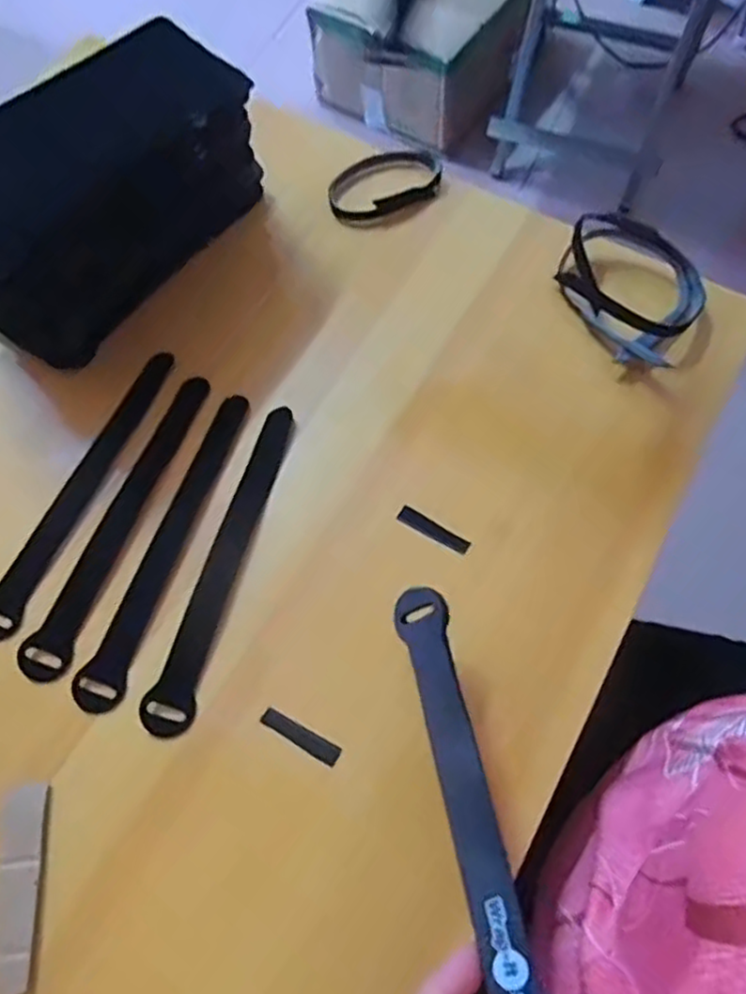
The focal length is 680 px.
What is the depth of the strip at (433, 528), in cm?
39.5
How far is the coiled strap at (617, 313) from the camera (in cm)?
44.9
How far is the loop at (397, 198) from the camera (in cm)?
50.7
